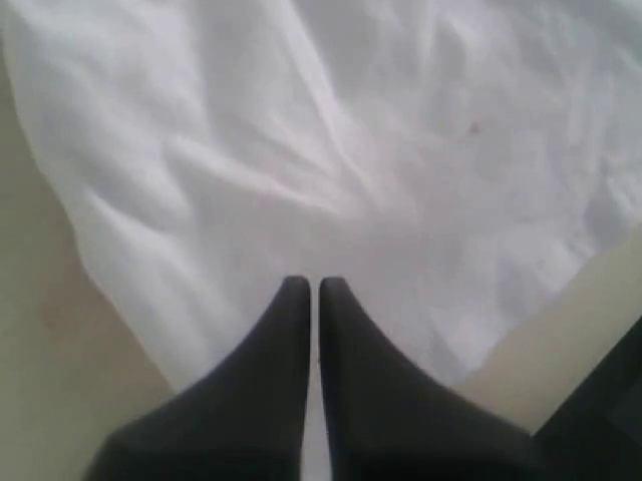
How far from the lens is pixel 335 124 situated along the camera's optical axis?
0.18 meters

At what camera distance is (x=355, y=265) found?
191mm

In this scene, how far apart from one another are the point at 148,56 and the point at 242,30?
0.03 m

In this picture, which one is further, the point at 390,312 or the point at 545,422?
the point at 545,422

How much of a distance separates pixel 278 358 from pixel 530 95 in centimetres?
17.6

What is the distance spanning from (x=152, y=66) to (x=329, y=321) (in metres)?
0.10

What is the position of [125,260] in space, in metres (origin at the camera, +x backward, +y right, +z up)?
(-0.155, -0.060, -0.013)

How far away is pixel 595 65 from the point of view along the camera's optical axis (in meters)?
0.22

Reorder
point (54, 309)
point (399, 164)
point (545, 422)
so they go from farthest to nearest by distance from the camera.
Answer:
point (545, 422)
point (399, 164)
point (54, 309)

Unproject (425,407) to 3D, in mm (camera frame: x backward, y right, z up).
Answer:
(-67, 14, -25)

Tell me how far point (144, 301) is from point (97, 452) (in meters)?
0.11

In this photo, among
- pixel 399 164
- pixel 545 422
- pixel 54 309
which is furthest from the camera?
pixel 545 422

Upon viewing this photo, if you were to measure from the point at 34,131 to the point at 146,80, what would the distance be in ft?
0.11

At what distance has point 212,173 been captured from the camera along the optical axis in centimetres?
16.1

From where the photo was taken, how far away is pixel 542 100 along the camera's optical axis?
8.38 inches

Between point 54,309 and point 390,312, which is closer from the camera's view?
point 54,309

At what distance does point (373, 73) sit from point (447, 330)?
0.11 metres

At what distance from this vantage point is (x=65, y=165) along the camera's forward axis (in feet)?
0.47

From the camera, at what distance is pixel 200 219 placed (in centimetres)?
16.2

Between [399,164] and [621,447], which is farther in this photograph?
[621,447]

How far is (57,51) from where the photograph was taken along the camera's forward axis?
0.14m

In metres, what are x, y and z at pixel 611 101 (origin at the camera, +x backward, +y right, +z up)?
(-0.229, 0.134, 0.053)

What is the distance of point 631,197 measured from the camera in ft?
0.82
